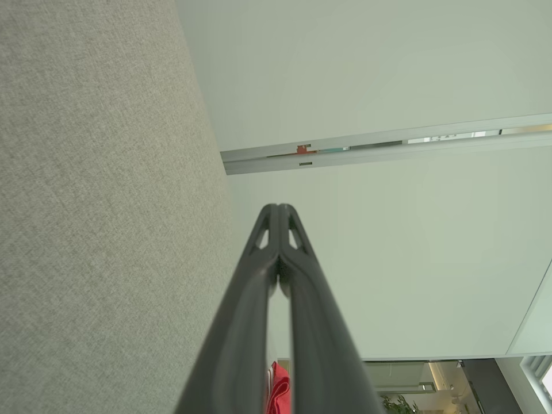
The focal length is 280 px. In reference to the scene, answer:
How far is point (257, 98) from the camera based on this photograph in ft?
2.191

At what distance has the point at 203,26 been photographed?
1.940 ft

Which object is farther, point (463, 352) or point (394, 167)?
point (463, 352)

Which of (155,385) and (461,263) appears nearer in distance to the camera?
(155,385)

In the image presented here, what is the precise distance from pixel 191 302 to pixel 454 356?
1291 mm

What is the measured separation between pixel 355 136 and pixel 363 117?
0.051m

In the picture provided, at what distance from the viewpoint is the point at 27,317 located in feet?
0.437

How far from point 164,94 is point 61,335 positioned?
21.9 cm

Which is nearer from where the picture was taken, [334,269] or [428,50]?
[428,50]

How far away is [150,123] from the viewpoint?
0.793 ft

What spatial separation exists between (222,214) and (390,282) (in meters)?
0.774

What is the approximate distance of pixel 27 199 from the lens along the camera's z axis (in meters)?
0.136

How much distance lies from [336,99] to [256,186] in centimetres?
31.6

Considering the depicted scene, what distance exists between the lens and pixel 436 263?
0.900 meters

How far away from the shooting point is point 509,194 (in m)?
0.749

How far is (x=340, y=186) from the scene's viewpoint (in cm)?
78.3

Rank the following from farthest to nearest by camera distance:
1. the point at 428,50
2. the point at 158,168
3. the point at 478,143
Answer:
the point at 478,143, the point at 428,50, the point at 158,168

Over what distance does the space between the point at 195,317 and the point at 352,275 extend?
76.5 cm

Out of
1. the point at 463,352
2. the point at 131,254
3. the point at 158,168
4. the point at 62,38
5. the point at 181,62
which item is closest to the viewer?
the point at 62,38

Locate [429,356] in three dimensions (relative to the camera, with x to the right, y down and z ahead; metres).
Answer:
(0.633, 0.614, 1.158)

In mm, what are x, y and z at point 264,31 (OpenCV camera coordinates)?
(-24, -382, 590)

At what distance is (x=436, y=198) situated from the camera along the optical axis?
77.8 cm

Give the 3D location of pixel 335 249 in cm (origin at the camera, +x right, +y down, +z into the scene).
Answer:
(19.2, 13.7, 90.9)
